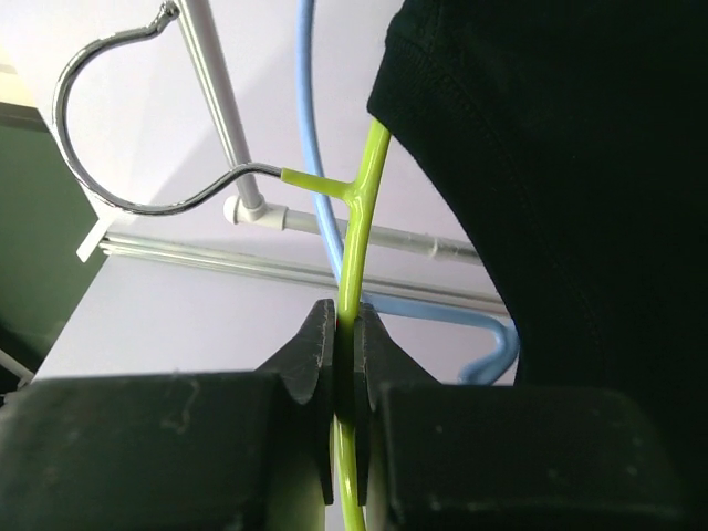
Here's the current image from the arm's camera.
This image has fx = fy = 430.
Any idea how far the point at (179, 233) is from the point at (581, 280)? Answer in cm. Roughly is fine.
78cm or so.
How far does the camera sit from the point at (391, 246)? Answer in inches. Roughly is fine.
I'd say 18in.
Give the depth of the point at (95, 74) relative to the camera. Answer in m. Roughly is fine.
0.58m.
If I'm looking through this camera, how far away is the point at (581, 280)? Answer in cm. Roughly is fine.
The depth is 16cm.
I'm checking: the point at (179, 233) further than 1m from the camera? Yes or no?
No.
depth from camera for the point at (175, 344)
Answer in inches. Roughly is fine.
Somewhere near 29in.
